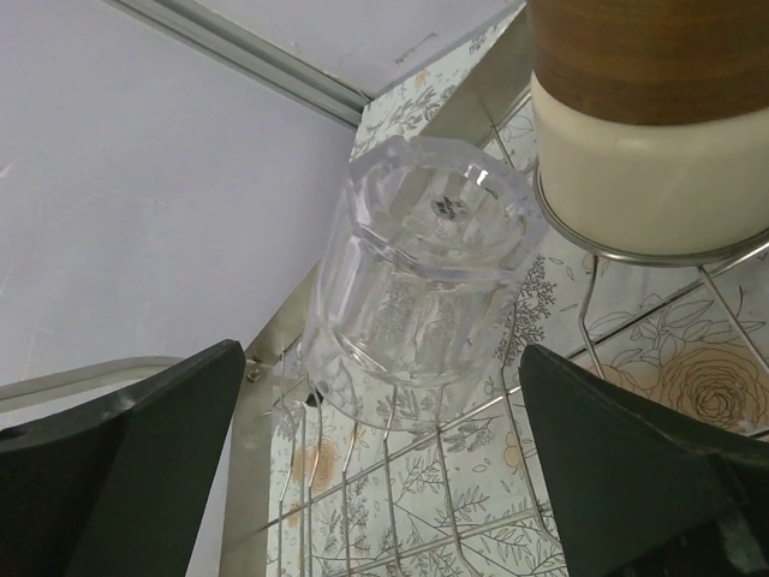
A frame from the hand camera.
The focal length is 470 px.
Q1. Would panning the wrist camera slightly right bring the cream-and-brown cup at column 649, row 120 nearer the image centre?
A1. yes

Q2. Suppose two copies of the cream-and-brown cup at column 649, row 120 slid sideways at the same speed in opposite directions. Which way, right or left, is the one that exits the photo first going?
A2. right

